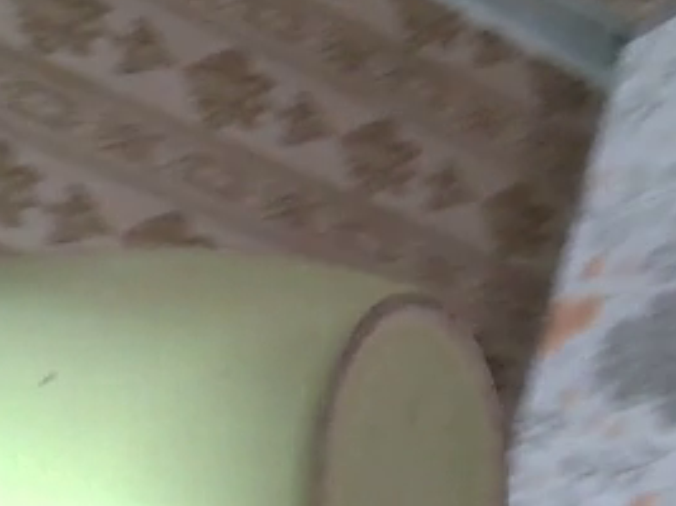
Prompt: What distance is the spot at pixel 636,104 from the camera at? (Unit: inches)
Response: The camera is 30.8 inches from the spot at pixel 636,104.

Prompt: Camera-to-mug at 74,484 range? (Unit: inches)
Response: Approximately 5.1 inches.

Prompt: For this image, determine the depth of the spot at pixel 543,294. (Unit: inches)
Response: About 34.2 inches.

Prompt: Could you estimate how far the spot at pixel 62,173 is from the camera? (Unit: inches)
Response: The depth is 29.7 inches.

